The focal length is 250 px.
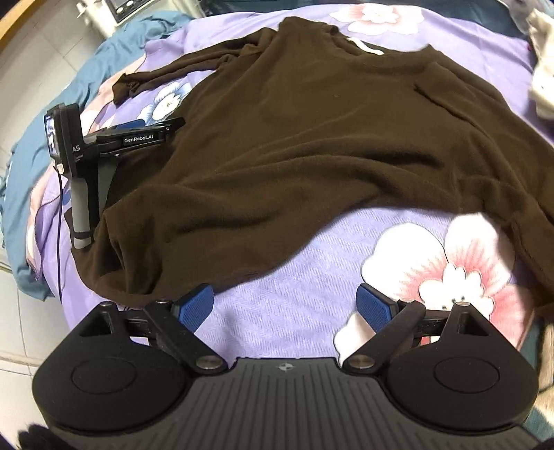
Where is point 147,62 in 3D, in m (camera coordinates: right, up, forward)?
(-0.335, 0.399, 0.474)

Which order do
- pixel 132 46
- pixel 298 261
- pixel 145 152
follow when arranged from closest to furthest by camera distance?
pixel 298 261
pixel 145 152
pixel 132 46

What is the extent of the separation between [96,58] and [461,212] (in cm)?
97.9

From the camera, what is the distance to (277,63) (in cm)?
30.5

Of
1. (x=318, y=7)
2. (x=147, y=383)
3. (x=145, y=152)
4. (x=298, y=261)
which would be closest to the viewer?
(x=147, y=383)

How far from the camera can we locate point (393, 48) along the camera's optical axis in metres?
0.27

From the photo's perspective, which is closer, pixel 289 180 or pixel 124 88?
pixel 289 180

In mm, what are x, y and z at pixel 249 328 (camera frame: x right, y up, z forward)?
(-27, -81, 192)

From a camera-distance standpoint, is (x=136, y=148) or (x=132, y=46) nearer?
(x=136, y=148)

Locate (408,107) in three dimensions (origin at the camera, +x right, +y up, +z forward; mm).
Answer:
(127, 120, 223)

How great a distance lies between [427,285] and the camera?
16.9 cm

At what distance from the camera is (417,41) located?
268 millimetres

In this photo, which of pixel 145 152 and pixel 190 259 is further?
pixel 145 152

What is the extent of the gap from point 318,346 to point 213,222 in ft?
0.46

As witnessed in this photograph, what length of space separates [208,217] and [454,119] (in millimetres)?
260

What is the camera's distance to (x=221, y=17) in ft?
1.47

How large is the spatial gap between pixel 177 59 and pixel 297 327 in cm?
51.2

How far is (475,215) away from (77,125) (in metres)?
0.41

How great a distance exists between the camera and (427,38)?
0.27 m

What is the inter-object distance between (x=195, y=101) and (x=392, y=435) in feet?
1.27

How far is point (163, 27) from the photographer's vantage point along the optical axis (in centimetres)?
53.8

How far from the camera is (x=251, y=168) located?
239 mm

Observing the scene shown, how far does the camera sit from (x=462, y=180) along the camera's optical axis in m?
0.18
